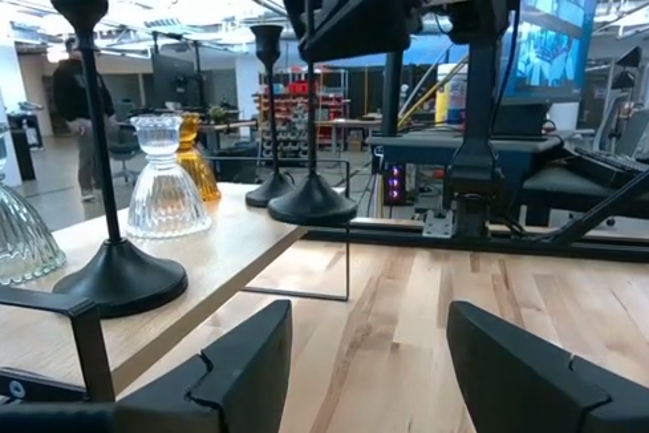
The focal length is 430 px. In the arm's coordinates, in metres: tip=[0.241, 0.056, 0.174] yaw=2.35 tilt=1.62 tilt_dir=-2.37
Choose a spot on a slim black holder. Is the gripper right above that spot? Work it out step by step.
Slim black holder: at (133, 280)
Going straight down, the gripper lands: below the image
Offset right in the image ≈ -0.125 m
Offset up in the image ≈ 0.126 m
Image right, in the arm's axes = (cos(yaw), sin(yaw)) = (cos(2.35), sin(2.35)) = (-0.703, 0.711)
Image up, in the arm's axes = (-sin(yaw), cos(yaw)) = (-0.711, -0.703)
Move = offset right × image right + offset up × image up = -0.125 × (-0.703, 0.711) + 0.126 × (-0.711, -0.703) = (-0.002, -0.177) m
Target = tip + move = (0.241, 0.056) + (-0.002, -0.177) = (0.239, -0.121) m
Distance to move = √((-0.002)² + (-0.177)²) = 0.177 m
Lined up (within 0.02 m)? 0.177 ≥ 0.02, so no
